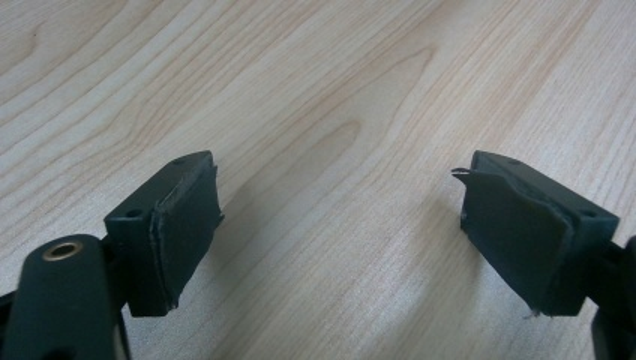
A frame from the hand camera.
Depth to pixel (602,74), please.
5.2 in.
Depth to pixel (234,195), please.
4.4 in.
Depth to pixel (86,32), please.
5.4 in.
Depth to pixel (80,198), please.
4.3 in.
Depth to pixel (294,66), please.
5.2 in.
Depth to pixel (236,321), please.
3.8 in.
